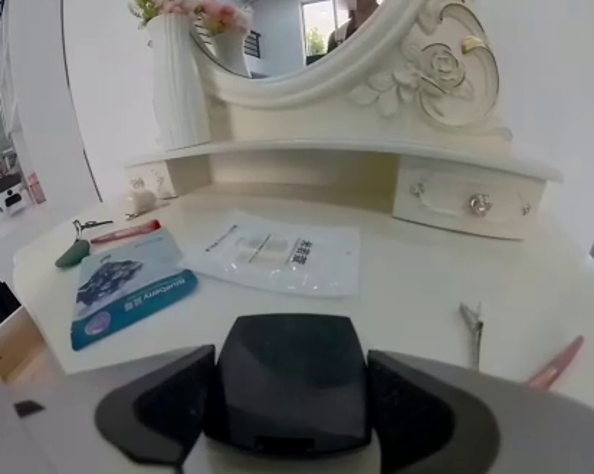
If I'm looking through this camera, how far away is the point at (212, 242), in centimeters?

22.4 cm

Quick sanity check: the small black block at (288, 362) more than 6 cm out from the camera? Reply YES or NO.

YES

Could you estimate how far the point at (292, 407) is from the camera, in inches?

3.2 in

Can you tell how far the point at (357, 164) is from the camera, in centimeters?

33.7 cm

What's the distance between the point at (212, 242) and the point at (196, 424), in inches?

6.9 in

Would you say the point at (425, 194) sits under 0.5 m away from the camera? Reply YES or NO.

YES

